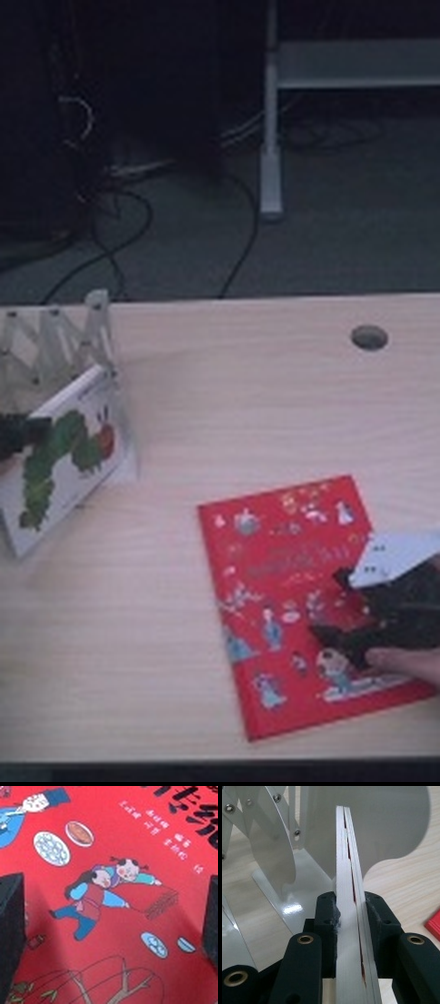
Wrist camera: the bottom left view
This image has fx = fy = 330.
Of the point at (169, 997) and the red picture book at (126, 843), the more remote from the camera is the red picture book at (126, 843).
The point at (34, 928) appears at a camera distance of 10.9 centimetres.
The camera sees the point at (192, 904) at a depth of 11.7 centimetres.
Relative to the camera, the point at (23, 815) sits at a depth of 12.8 centimetres.
By my estimate, the point at (129, 924) is 11.2 centimetres from the camera.
The scene depth at the point at (54, 819) is 12.8 centimetres.
